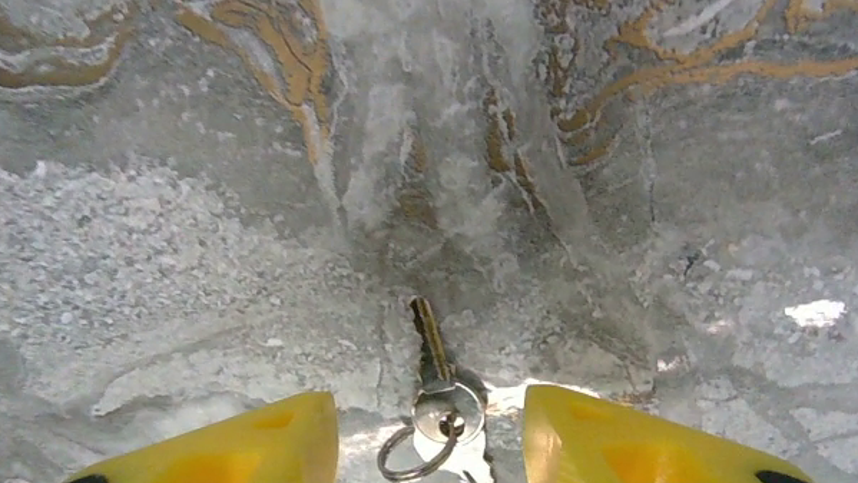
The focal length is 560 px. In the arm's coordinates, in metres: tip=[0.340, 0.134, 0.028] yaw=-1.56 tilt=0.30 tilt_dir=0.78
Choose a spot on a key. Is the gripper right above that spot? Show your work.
Key: at (446, 410)
Spot straight below the gripper: (444, 376)
Error right in the image ≈ 0.000 m
Error up in the image ≈ -0.007 m
Image right, in the arm's axes = (cos(yaw), sin(yaw)) = (cos(-1.56), sin(-1.56)) = (0.011, -1.000)
Image up, in the arm's axes = (-sin(yaw), cos(yaw)) = (1.000, 0.011)
Move = error right * image right + error up * image up = 0.000 * (0.011, -1.000) + (-0.007) * (1.000, 0.011) = (-0.007, 0.000) m
Goal = tip + move = (0.340, 0.134) + (-0.007, 0.000) = (0.333, 0.134) m
Length of the move = sqrt((-0.007)^2 + 0.000^2) = 0.007 m
Lined up (within 0.02 m)? 0.007 < 0.02, so yes
